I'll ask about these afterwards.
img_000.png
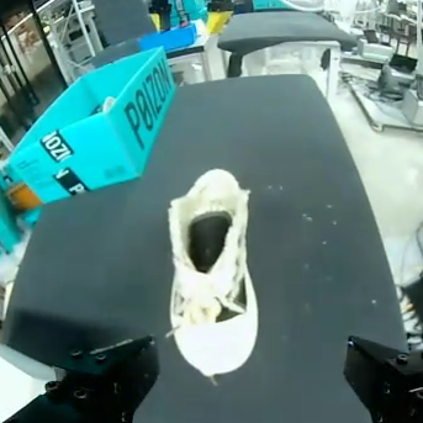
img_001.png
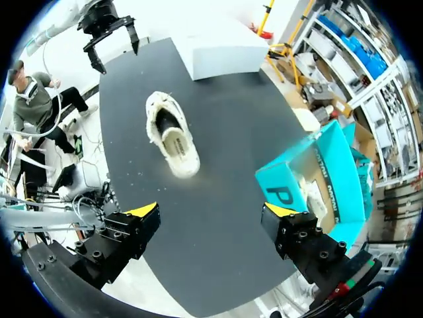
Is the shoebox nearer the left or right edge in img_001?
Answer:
right
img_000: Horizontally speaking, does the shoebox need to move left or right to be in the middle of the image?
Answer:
right
